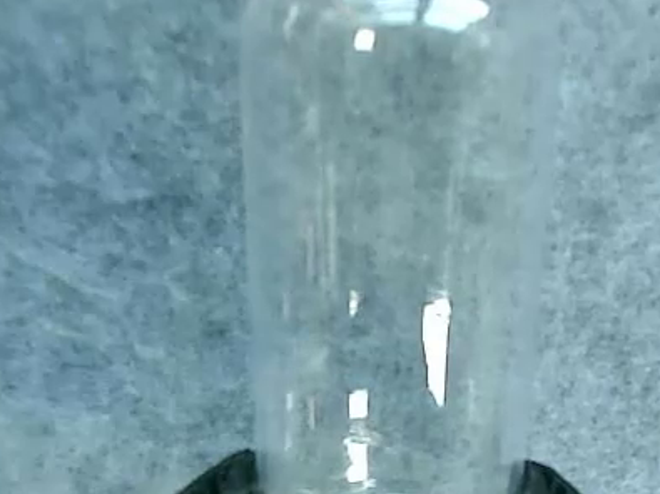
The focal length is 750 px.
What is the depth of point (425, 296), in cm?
12.1
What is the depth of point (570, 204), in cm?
12.4
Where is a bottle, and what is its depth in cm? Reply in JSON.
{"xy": [398, 77], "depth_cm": 11.1}
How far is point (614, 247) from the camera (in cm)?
12.7
